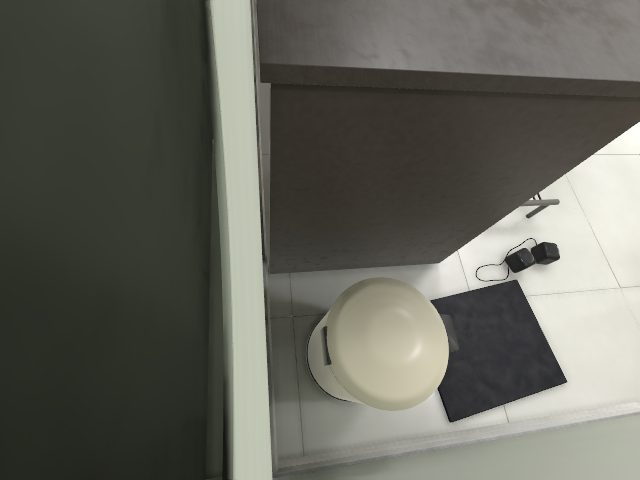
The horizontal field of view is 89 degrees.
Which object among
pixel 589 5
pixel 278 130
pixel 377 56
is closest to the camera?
pixel 377 56

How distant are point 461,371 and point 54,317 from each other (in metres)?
1.013

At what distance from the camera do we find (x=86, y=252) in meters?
0.303

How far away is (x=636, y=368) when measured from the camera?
42.13 inches

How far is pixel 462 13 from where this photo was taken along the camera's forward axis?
425 millimetres

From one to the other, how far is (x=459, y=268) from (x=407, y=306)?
57.9cm

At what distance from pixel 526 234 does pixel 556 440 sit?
71.5 centimetres

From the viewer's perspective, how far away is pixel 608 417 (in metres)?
0.892

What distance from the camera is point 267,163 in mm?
1187

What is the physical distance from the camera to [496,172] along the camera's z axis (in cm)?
60.8

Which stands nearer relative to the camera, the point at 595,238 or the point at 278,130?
the point at 278,130

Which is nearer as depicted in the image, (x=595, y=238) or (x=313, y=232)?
(x=313, y=232)

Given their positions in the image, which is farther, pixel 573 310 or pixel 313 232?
pixel 573 310

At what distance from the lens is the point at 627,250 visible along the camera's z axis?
1.264m

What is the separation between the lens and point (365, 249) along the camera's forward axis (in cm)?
91.1

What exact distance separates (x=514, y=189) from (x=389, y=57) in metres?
0.463

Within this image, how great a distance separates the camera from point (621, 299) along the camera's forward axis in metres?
1.169

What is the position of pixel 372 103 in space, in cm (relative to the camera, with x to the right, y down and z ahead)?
(6.7, -17.5, 41.7)

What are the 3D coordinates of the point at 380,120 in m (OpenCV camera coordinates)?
(0.083, -0.164, 0.447)

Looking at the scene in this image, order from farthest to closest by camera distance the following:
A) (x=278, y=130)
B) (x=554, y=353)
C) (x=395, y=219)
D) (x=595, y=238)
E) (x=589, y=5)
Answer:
(x=595, y=238), (x=554, y=353), (x=395, y=219), (x=589, y=5), (x=278, y=130)

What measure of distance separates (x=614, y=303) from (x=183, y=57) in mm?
1571

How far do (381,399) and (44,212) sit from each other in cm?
54.9

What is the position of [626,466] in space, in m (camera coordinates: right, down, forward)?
(0.518, 0.383, 0.548)
